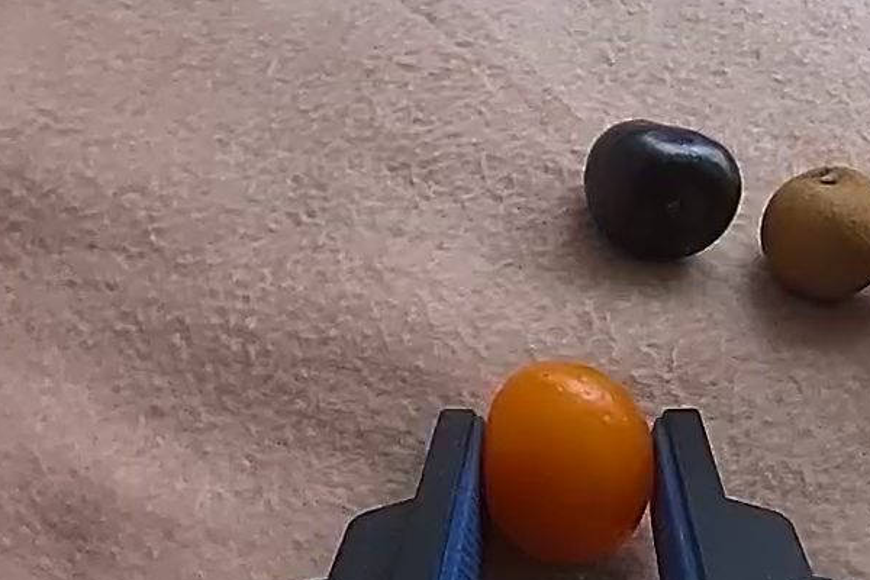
Which side should I shove the pink cloth at pixel (60, 234) from, right or left, so it slides out of the frame across the more distant side edge? left
Would turning the camera right reduce the error in centring the small orange fruit at pixel (567, 437)? yes
Which side should I shove the pink cloth at pixel (60, 234) from, right or left, so it slides out of the frame across the closer side edge? right
Which vertical edge of the frame is the closest one to the small orange fruit at pixel (567, 437), right or left? right
